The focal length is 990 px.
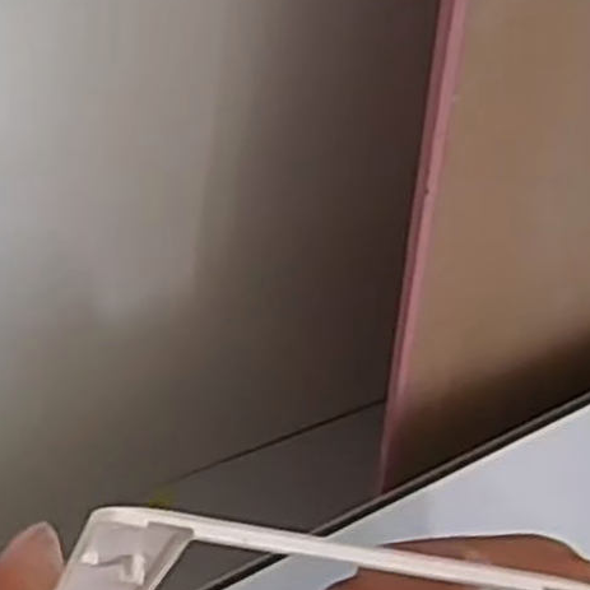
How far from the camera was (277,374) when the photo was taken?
0.873m

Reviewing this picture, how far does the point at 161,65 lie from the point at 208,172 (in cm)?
8.3

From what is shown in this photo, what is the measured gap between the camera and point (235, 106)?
47.6cm

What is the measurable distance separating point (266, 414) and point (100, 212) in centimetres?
41.6

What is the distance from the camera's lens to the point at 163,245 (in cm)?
55.1

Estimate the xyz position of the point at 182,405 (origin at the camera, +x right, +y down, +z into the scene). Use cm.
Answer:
(-10.0, 9.7, 86.8)

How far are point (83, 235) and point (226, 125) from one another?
0.098 metres

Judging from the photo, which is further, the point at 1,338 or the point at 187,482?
the point at 187,482

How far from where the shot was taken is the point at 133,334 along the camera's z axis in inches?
25.11

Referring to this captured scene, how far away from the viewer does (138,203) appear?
510 millimetres

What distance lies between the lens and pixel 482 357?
0.580m

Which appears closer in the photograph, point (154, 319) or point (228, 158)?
point (228, 158)

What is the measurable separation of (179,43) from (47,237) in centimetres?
12.9

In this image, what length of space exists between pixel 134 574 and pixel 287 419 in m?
0.734

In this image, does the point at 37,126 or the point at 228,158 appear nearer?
the point at 37,126

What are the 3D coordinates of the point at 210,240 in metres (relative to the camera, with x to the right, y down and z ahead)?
(-0.049, -0.032, 0.569)

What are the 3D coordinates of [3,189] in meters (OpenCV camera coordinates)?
(-0.138, -0.050, 0.458)

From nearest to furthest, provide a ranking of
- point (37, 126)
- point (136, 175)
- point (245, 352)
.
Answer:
point (37, 126), point (136, 175), point (245, 352)

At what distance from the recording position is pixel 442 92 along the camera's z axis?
389mm

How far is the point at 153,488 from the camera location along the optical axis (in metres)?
0.887

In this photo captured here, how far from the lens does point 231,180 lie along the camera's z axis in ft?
1.732

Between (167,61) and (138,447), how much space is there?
49.3 cm

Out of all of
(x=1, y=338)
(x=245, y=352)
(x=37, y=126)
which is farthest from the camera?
(x=245, y=352)
